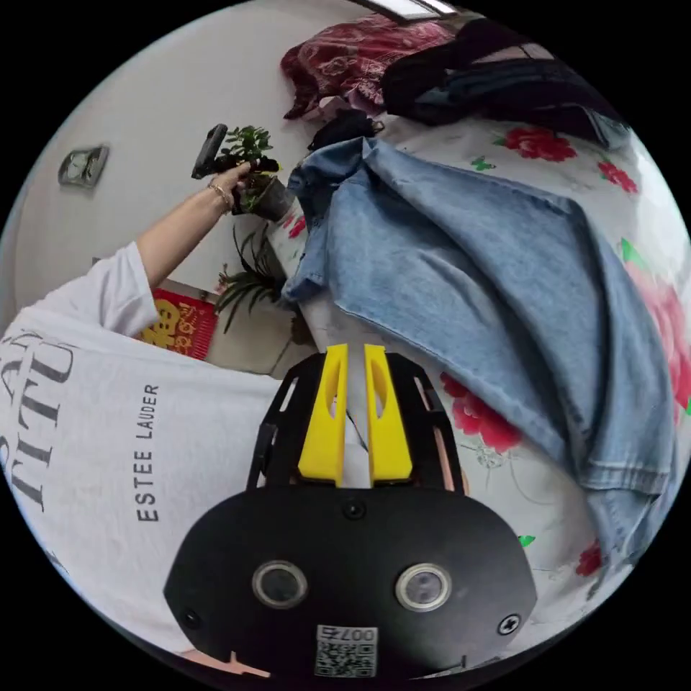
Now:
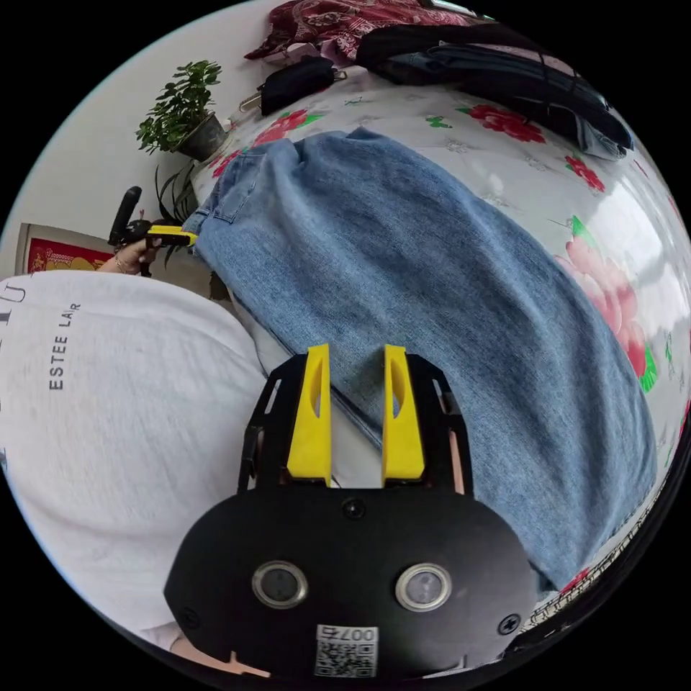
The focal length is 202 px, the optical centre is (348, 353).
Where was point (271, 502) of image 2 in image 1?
on the gripper
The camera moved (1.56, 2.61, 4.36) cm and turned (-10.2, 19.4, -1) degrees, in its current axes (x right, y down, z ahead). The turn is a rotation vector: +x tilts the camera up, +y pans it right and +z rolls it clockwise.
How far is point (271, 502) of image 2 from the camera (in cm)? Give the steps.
Match in image 1: it moves with the camera, so can't triangulate
Depth: about 4.5 cm
